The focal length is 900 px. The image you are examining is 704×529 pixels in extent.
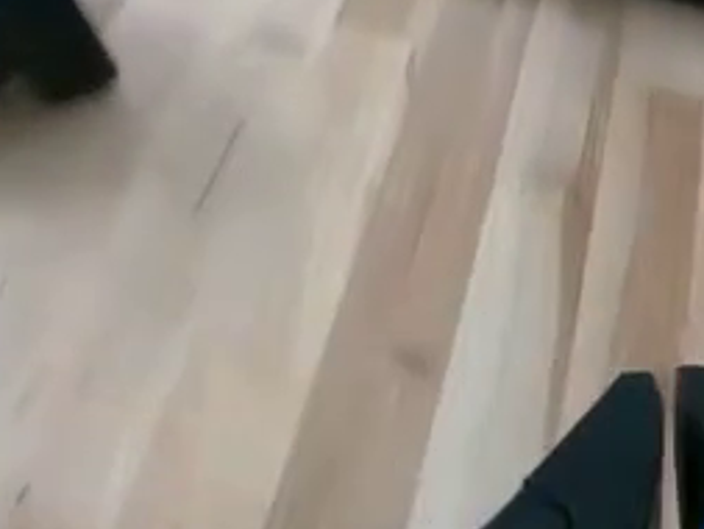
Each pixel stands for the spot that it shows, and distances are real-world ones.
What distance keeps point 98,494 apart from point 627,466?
0.26 m

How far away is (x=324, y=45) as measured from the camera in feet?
1.34

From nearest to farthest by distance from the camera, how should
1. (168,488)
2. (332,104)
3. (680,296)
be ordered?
(168,488)
(680,296)
(332,104)

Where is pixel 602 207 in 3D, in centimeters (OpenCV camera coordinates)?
(10.3, -2.4, 36.3)

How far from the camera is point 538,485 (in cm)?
7.3

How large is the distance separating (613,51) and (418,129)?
0.11 meters

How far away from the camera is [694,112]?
39.1cm

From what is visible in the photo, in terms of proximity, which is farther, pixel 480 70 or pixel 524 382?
pixel 480 70

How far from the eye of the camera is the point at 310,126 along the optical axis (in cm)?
38.5

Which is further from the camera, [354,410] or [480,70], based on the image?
[480,70]

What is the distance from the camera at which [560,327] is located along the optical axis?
0.33 m

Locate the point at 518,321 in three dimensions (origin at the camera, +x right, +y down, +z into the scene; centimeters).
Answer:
(6.3, 2.2, 33.5)

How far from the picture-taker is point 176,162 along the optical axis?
374mm

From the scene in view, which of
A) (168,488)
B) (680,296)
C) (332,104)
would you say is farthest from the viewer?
(332,104)

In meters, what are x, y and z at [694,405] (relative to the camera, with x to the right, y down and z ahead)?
(0.034, 0.014, 0.086)

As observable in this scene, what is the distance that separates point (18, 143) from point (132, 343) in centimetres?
10.0

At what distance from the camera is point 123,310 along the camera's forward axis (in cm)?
33.9

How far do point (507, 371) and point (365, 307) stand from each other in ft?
0.19

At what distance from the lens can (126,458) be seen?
31.0 cm

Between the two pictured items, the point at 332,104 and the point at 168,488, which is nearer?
the point at 168,488

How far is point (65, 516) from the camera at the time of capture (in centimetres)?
30.1

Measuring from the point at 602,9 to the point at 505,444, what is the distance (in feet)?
0.76

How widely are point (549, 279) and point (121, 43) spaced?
206 millimetres
